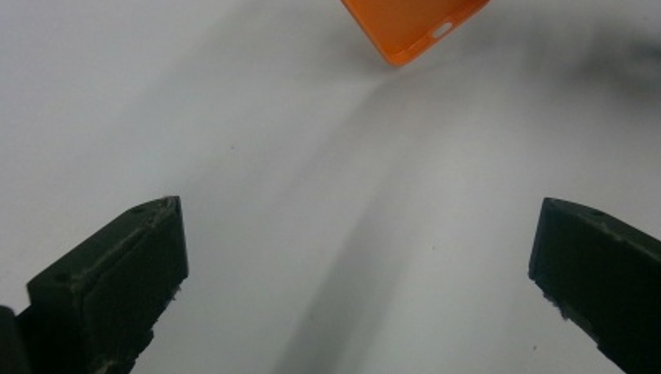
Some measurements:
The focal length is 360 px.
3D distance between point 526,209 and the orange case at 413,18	128 mm
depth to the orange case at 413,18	203 mm
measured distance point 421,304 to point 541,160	121 mm
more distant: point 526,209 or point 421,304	point 526,209
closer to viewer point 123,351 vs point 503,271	point 123,351
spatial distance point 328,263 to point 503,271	93 mm
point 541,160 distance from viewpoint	220 mm
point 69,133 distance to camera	201 mm
